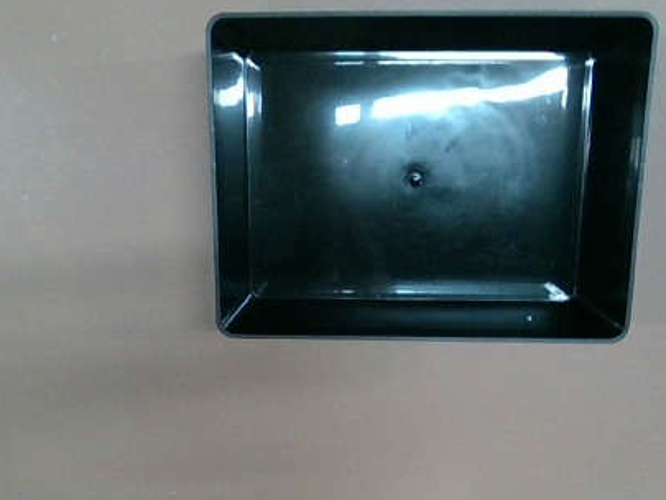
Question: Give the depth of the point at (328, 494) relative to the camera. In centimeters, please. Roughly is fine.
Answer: About 62 cm

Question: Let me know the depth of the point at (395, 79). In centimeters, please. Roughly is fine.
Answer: About 56 cm

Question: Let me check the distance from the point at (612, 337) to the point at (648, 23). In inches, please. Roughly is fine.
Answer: About 9 in

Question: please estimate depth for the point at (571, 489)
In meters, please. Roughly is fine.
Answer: About 0.61 m

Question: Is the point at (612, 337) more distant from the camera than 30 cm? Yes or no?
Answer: Yes

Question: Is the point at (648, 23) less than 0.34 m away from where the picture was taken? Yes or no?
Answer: No

